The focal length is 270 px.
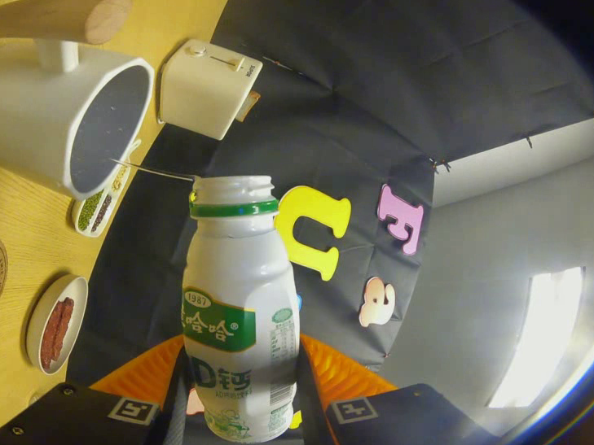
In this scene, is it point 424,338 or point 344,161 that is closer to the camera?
point 344,161

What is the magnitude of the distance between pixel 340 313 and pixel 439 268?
2.062 m

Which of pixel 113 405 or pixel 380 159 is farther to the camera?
pixel 380 159

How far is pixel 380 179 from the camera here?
4.294ft

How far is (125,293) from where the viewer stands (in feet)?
2.054

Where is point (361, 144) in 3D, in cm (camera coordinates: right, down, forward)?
(33.8, -45.0, 128.2)

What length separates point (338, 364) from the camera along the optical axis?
4.14 inches

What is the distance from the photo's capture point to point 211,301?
90 millimetres

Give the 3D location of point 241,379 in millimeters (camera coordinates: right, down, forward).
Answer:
(-20, 76, 93)

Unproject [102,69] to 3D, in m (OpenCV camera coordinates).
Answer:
(-0.072, -0.073, 0.068)

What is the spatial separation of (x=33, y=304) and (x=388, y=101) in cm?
163.4

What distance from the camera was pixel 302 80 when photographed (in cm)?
115.9

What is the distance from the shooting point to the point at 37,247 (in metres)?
0.211

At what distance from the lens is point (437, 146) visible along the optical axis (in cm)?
159.1

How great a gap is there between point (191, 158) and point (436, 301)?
8.576ft

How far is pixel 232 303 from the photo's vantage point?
0.293 feet

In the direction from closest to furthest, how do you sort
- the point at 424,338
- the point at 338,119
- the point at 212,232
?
the point at 212,232, the point at 338,119, the point at 424,338

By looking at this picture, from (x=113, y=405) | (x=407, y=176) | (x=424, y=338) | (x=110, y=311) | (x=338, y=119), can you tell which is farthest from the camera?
(x=424, y=338)

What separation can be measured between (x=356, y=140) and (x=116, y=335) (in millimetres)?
1372

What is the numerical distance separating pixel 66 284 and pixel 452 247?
3.111 metres

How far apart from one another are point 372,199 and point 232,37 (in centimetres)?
107.3

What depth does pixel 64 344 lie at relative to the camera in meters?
0.262

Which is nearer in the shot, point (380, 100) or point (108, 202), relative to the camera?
point (108, 202)
